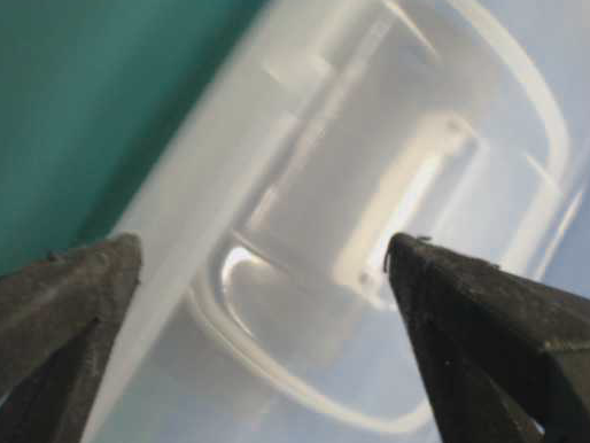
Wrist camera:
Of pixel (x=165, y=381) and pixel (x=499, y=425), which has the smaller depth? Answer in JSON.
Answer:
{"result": "pixel (x=499, y=425)"}
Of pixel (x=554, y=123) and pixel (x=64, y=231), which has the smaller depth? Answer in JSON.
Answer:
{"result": "pixel (x=64, y=231)"}
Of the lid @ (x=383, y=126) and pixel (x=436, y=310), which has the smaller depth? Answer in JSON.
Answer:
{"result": "pixel (x=436, y=310)"}
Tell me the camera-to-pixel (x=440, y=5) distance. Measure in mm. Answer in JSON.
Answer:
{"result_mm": 277}
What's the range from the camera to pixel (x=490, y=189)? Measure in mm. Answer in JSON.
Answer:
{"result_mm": 282}
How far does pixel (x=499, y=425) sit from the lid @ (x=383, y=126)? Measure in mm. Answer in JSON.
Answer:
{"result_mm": 154}
